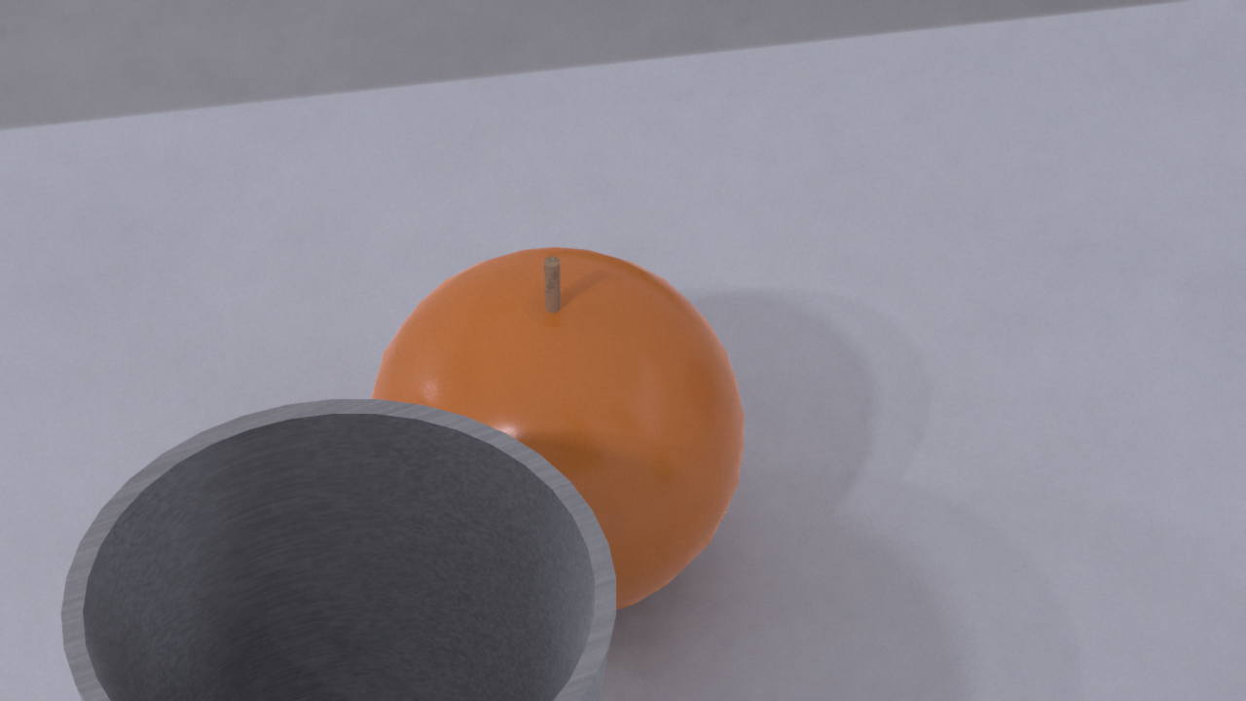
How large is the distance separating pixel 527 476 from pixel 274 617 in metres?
0.05

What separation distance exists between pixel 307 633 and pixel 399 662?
1.5 cm

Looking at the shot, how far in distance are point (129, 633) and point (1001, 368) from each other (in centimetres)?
19.5

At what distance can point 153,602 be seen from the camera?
1.745ft

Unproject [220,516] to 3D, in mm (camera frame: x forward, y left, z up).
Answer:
(537, 59, -24)

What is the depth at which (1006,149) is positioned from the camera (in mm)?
702

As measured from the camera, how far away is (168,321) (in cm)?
66.9

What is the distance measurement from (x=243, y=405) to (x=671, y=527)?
0.10m

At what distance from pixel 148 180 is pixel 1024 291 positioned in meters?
0.17

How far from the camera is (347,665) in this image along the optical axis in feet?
1.84

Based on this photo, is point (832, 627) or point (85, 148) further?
point (85, 148)

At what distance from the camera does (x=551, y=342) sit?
0.58 metres

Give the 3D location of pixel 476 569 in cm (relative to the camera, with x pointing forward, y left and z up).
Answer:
(54.4, 2.2, -3.2)

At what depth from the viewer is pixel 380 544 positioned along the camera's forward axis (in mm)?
548

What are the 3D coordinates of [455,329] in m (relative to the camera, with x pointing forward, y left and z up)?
(0.589, 0.027, 0.003)

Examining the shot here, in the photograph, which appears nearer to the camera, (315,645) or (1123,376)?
(315,645)

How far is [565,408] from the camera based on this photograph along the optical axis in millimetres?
579

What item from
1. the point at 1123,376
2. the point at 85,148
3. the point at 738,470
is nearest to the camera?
the point at 738,470

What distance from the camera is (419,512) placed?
0.54 meters

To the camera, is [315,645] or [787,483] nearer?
[315,645]

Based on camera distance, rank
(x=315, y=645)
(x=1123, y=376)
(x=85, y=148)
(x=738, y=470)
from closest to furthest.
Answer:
(x=315, y=645)
(x=738, y=470)
(x=1123, y=376)
(x=85, y=148)

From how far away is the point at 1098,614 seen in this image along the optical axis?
618 millimetres

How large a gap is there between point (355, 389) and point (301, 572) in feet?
0.36
